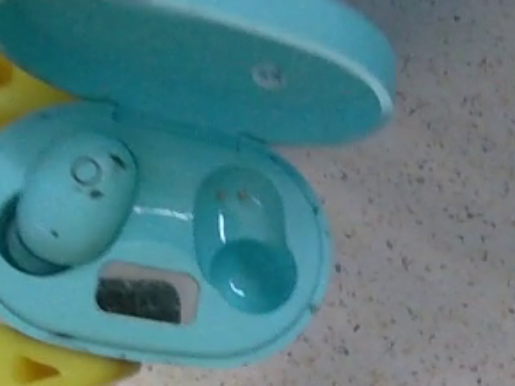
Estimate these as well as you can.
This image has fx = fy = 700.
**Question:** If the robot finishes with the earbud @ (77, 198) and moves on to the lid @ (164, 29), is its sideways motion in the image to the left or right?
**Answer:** right

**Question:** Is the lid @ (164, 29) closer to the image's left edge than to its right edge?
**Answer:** yes

